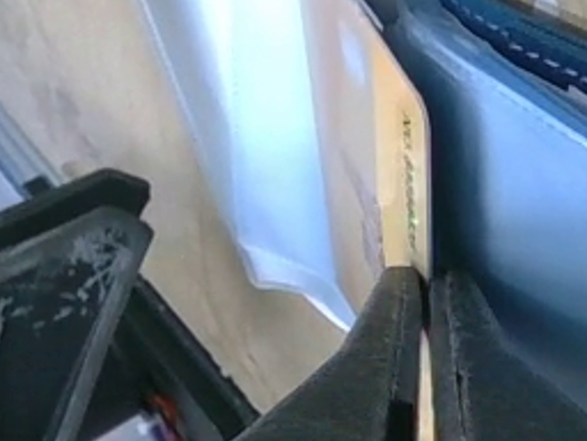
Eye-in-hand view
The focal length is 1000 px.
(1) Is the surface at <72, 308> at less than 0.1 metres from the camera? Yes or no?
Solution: No
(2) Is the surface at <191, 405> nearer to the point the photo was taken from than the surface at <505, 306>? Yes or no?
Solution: No
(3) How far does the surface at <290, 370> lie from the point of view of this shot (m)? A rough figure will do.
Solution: 0.31
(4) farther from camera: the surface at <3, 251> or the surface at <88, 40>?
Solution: surface at <88, 40>
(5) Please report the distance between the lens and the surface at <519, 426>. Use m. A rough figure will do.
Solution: 0.09
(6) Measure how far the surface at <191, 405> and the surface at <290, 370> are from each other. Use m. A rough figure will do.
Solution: 0.11
